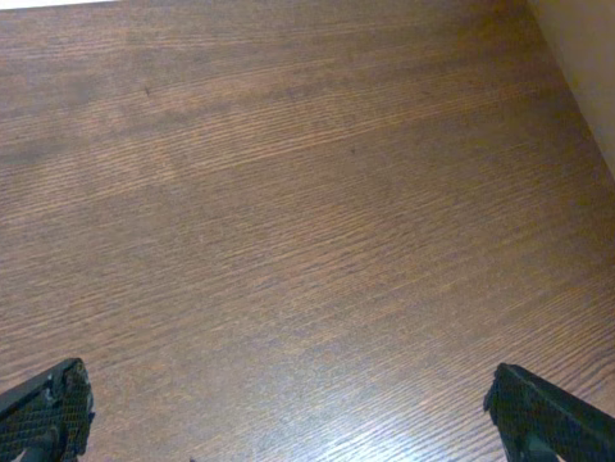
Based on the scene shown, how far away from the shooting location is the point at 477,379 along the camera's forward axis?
32.8 centimetres

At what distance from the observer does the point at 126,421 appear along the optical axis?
0.24 m

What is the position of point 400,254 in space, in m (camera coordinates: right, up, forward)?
(0.074, -0.019, 0.335)

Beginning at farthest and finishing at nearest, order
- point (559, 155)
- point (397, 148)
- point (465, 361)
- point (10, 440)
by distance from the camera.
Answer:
1. point (559, 155)
2. point (397, 148)
3. point (465, 361)
4. point (10, 440)

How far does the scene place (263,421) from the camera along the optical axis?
0.27 meters

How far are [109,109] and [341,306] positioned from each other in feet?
0.71

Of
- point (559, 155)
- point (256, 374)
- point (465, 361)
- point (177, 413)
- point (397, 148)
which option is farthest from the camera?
point (559, 155)

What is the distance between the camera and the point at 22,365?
0.23m

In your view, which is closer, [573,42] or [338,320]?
[338,320]

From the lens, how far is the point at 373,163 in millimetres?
351

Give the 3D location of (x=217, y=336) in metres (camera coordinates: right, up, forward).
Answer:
(-0.059, -0.069, 0.271)

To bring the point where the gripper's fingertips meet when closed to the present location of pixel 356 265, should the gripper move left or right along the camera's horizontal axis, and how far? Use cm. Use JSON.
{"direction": "right", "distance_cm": 4.2}

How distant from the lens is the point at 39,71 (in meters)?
0.28

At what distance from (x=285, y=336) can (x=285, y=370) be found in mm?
22

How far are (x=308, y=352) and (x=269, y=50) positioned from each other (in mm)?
244

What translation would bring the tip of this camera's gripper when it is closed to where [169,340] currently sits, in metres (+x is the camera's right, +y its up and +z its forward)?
(-0.083, -0.035, 0.166)

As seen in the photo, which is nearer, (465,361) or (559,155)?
(465,361)

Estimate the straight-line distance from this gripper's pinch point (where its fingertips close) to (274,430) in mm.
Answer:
198

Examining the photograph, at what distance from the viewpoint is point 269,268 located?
29.5 centimetres

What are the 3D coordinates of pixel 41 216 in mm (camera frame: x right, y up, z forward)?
(-168, 9, 255)

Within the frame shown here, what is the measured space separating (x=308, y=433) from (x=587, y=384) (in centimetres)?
25.6

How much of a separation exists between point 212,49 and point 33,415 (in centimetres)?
31.3

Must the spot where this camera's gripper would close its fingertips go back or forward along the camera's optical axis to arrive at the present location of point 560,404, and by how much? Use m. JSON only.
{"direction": "back", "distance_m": 0.021}

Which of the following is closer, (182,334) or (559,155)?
(182,334)

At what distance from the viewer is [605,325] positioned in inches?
15.34

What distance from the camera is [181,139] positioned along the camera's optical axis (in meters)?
0.30

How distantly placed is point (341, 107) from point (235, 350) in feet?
0.71
